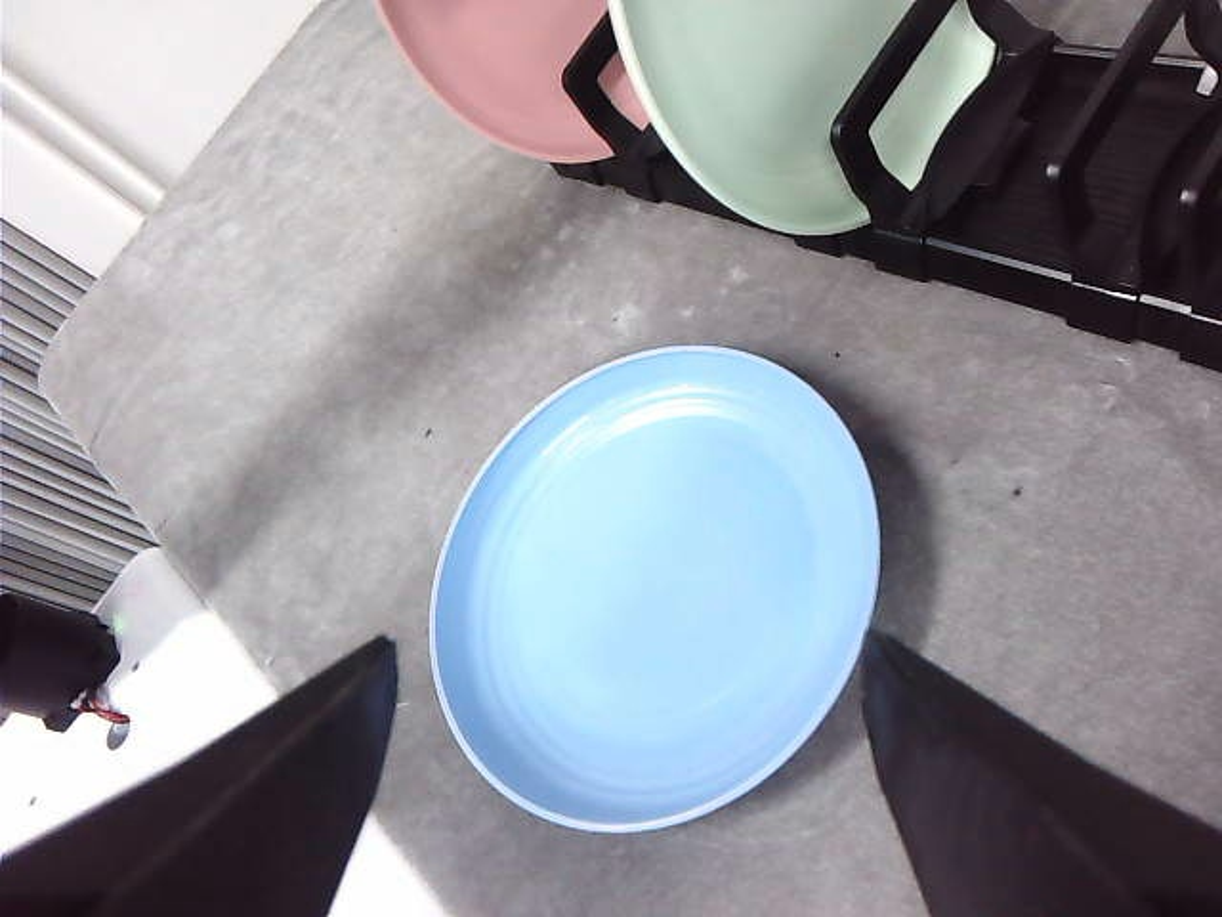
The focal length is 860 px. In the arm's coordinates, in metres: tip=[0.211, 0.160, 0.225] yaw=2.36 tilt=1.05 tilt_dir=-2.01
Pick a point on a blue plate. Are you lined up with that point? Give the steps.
Blue plate: at (655, 587)
Where the gripper would land, going straight down: (948, 866)
Error right in the image ≈ -0.094 m
Error up in the image ≈ 0.109 m
Image right, in the arm's axes = (cos(yaw), sin(yaw)) = (cos(2.36), sin(2.36)) = (-0.710, 0.704)
Image up, in the arm's axes = (-sin(yaw), cos(yaw)) = (-0.704, -0.710)
Move = error right × image right + error up × image up = -0.094 × (-0.710, 0.704) + 0.109 × (-0.704, -0.710) = (-0.010, -0.144) m
Goal = tip + move = (0.211, 0.160) + (-0.010, -0.144) = (0.201, 0.016) m
Length of the move = √((-0.010)² + (-0.144)²) = 0.144 m
Lined up (within 0.02 m)? 0.144 ≥ 0.02, so no
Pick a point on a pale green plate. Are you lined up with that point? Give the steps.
Pale green plate: at (745, 81)
Where the gripper would land, going straight down: (948, 866)
Error right in the image ≈ -0.003 m
Error up in the image ≈ 0.264 m
Image right, in the arm's axes = (cos(yaw), sin(yaw)) = (cos(2.36), sin(2.36)) = (-0.710, 0.704)
Image up, in the arm's axes = (-sin(yaw), cos(yaw)) = (-0.704, -0.710)
Move = error right × image right + error up × image up = -0.003 × (-0.710, 0.704) + 0.264 × (-0.704, -0.710) = (-0.184, -0.190) m
Goal = tip + move = (0.211, 0.160) + (-0.184, -0.190) = (0.027, -0.030) m
Length of the move = √((-0.184)² + (-0.190)²) = 0.264 m
Lined up (within 0.02 m)? 0.264 ≥ 0.02, so no
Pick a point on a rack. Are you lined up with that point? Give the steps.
Rack: at (1066, 199)
Where the gripper would land, going straight down: (948, 866)
Error right in the image ≈ 0.088 m
Error up in the image ≈ 0.183 m
Image right, in the arm's axes = (cos(yaw), sin(yaw)) = (cos(2.36), sin(2.36)) = (-0.710, 0.704)
Image up, in the arm's axes = (-sin(yaw), cos(yaw)) = (-0.704, -0.710)
Move = error right × image right + error up × image up = 0.088 × (-0.710, 0.704) + 0.183 × (-0.704, -0.710) = (-0.191, -0.068) m
Goal = tip + move = (0.211, 0.160) + (-0.191, -0.068) = (0.020, 0.092) m
Length of the move = √((-0.191)² + (-0.068)²) = 0.203 m
Lined up (within 0.02 m)? 0.203 ≥ 0.02, so no
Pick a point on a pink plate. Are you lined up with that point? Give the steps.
Pink plate: at (493, 58)
Where the gripper would land, going straight down: (948, 866)
Error right in the image ≈ -0.132 m
Error up in the image ≈ 0.371 m
Image right, in the arm's axes = (cos(yaw), sin(yaw)) = (cos(2.36), sin(2.36)) = (-0.710, 0.704)
Image up, in the arm's axes = (-sin(yaw), cos(yaw)) = (-0.704, -0.710)
Move = error right × image right + error up × image up = -0.132 × (-0.710, 0.704) + 0.371 × (-0.704, -0.710) = (-0.167, -0.356) m
Goal = tip + move = (0.211, 0.160) + (-0.167, -0.356) = (0.044, -0.196) m
Length of the move = √((-0.167)² + (-0.356)²) = 0.393 m
Lined up (within 0.02 m)? 0.393 ≥ 0.02, so no
